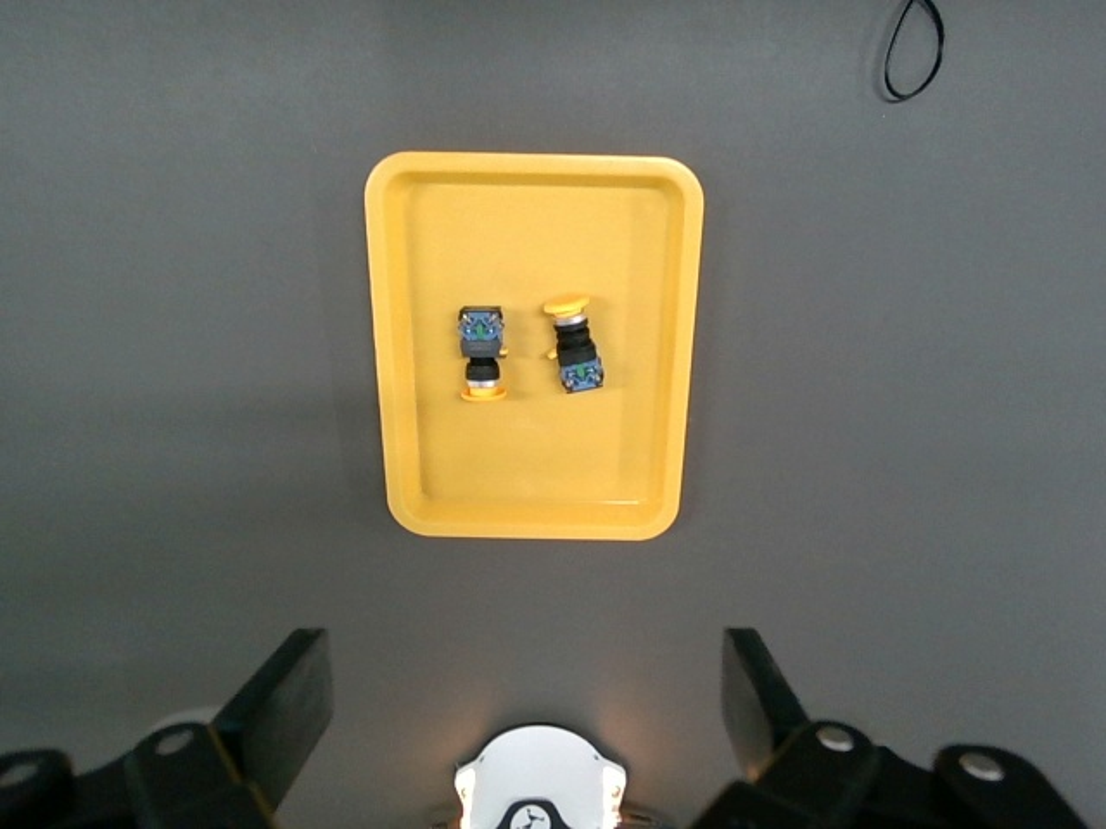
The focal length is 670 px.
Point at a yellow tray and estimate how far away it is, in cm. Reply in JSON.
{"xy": [470, 228], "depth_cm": 55.5}
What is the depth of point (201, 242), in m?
0.563
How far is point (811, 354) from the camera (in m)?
0.587
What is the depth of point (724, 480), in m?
0.629
